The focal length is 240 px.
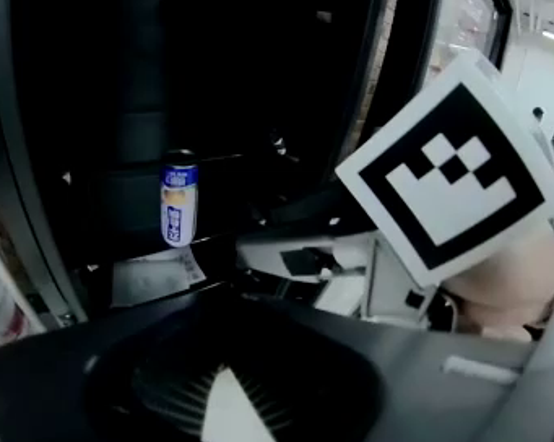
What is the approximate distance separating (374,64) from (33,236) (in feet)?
1.215

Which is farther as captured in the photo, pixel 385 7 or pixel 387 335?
pixel 385 7

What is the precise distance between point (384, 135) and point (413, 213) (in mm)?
32

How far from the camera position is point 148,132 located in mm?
419

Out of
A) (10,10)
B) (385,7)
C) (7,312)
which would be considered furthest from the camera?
(7,312)

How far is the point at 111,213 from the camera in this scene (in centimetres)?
48.4

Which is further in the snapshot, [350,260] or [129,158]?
[129,158]

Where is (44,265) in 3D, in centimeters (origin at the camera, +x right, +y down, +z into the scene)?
(-19.0, 4.7, 15.1)

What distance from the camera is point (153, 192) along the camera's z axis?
518mm

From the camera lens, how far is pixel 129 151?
1.367 feet

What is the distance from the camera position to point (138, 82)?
1.134ft

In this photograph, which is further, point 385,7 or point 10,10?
point 385,7

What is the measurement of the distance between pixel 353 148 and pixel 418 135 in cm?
23.1

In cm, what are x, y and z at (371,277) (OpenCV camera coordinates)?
(4.6, 2.8, 12.2)

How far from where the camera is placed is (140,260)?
1.973 feet

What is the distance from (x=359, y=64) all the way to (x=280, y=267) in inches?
9.39

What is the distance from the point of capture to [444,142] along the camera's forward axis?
0.265ft

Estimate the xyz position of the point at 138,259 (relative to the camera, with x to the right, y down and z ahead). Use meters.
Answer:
(-0.369, 0.116, 0.604)

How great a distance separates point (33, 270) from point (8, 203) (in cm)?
7.3

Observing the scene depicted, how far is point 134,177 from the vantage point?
0.463 m

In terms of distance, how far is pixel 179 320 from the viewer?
0.256ft

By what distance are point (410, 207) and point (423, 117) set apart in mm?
34

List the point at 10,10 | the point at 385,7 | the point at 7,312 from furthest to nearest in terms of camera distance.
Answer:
the point at 7,312, the point at 385,7, the point at 10,10
